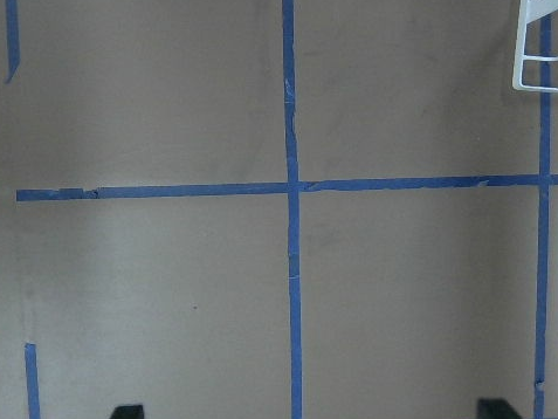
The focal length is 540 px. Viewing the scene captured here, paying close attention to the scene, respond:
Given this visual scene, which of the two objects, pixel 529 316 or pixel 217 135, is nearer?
pixel 217 135

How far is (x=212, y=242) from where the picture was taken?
0.50 meters

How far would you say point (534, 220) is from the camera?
20.37 inches

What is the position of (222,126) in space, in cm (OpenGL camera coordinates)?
(-5.1, 7.5, -49.1)

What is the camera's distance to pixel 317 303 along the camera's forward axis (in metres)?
0.51

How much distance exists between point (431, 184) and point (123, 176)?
284mm

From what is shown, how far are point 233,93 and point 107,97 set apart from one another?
0.11 meters

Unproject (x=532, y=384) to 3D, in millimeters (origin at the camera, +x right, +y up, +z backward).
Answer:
(248, -171, -530)

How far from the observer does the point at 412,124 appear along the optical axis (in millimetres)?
503

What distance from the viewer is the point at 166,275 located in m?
0.50

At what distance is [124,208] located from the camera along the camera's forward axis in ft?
1.61

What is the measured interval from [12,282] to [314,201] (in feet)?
0.94

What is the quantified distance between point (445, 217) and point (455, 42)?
161 mm

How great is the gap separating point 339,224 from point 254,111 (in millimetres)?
130

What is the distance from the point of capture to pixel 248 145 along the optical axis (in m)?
0.49

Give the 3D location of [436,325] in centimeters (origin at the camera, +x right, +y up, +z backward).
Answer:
(15.1, -11.2, -51.9)

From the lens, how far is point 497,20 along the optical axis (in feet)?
1.64

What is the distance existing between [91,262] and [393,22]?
1.153 ft

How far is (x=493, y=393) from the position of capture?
0.53m

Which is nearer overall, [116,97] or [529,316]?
[116,97]
